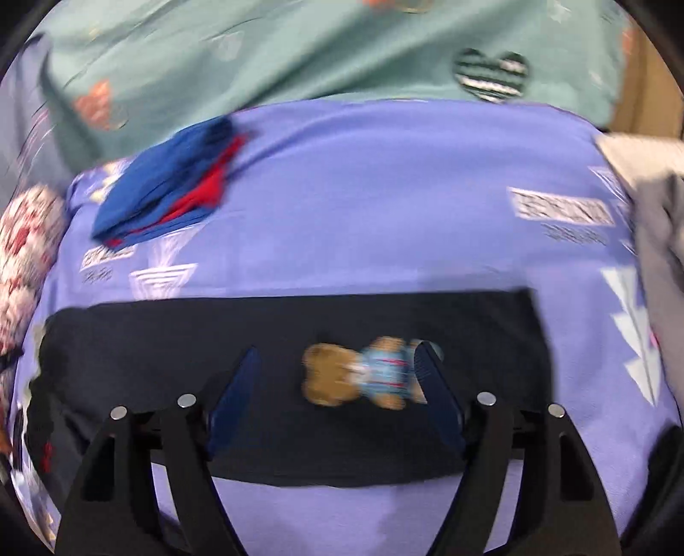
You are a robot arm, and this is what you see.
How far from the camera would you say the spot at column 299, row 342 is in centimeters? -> 16.3 cm
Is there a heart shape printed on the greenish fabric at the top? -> Yes, there is a dark heart with pale stripes on it.
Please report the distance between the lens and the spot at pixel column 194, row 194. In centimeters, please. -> 24.2 cm
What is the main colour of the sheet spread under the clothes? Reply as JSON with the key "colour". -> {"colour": "purple"}
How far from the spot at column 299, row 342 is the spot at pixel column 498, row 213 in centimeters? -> 18.6 cm
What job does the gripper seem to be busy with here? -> Folding clothes on a bed
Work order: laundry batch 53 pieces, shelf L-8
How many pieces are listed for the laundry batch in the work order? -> 53 pieces
